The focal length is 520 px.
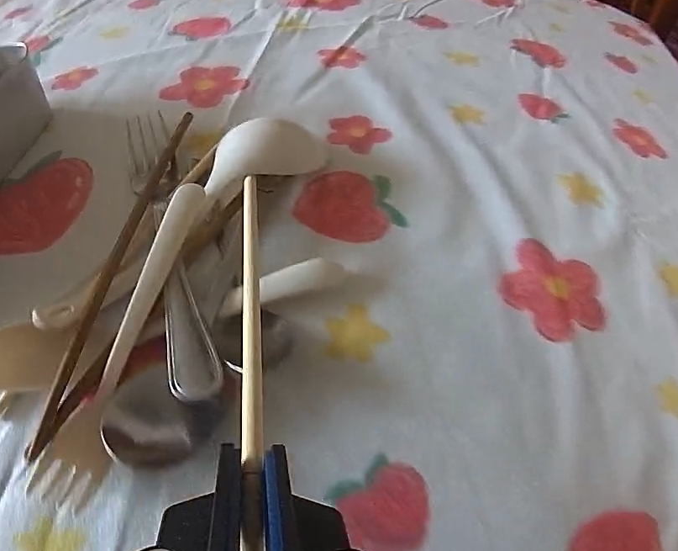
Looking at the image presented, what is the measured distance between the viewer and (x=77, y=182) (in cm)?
25.5

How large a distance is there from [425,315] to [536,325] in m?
0.05

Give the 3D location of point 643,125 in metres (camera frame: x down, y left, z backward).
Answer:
(-0.119, -0.238, -0.338)

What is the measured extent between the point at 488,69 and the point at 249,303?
289mm

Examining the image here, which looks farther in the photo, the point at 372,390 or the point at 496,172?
the point at 496,172

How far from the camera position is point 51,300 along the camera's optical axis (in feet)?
0.67

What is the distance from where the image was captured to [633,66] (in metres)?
0.41

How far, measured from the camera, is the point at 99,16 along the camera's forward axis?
1.348 ft

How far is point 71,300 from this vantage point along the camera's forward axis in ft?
0.68

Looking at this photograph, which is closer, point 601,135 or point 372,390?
point 372,390

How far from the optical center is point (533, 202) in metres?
0.26

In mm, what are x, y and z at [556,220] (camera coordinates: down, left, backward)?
(-31, -116, -257)

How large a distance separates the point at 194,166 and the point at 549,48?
0.33 m

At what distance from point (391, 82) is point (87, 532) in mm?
309

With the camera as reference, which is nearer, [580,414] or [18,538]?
[18,538]

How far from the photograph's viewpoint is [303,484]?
16.5cm

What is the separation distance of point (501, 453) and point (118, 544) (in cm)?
14.0

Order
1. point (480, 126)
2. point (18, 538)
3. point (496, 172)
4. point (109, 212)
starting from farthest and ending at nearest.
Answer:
point (480, 126) > point (496, 172) > point (109, 212) > point (18, 538)

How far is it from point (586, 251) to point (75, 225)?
0.26 metres

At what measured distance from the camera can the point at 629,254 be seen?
0.813 feet

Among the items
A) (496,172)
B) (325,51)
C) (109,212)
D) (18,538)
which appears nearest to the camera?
(18,538)

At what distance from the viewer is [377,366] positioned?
7.74 inches

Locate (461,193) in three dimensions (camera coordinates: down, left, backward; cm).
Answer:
(-4.3, -6.4, -26.3)
